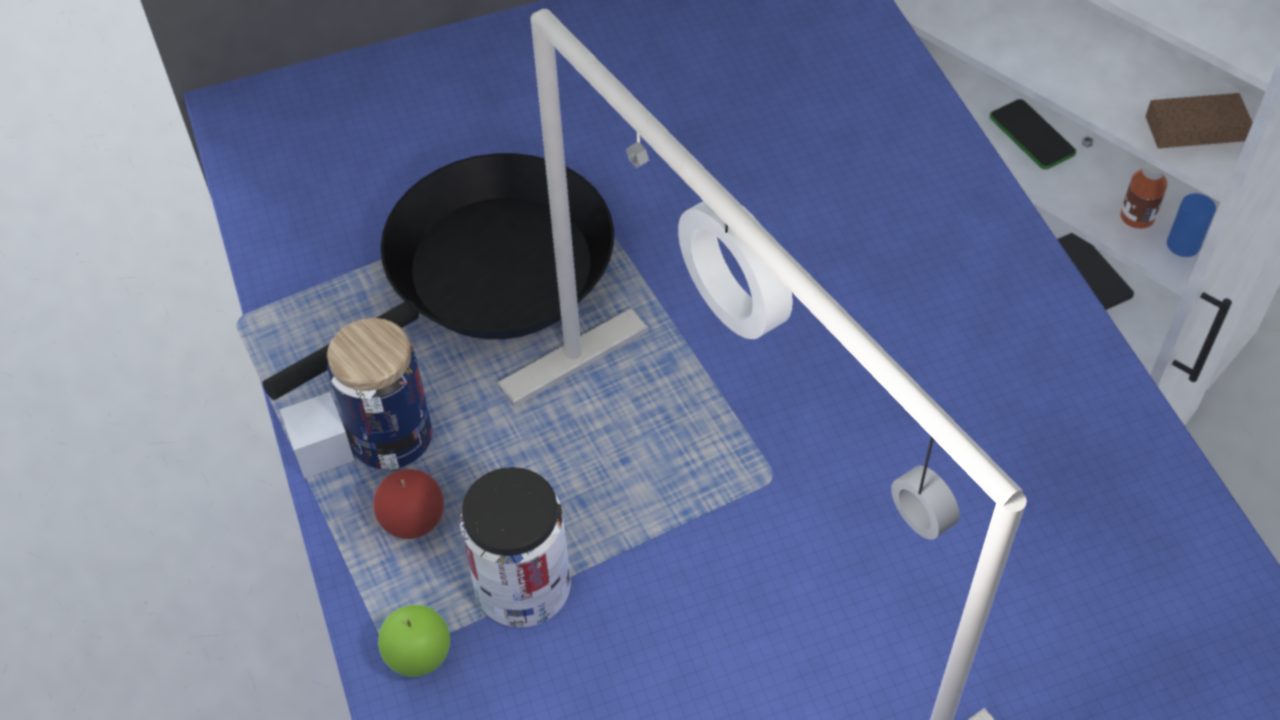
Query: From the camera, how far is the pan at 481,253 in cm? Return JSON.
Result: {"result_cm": 166}
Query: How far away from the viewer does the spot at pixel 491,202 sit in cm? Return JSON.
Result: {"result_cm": 171}
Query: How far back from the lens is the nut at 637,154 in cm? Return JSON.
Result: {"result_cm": 117}
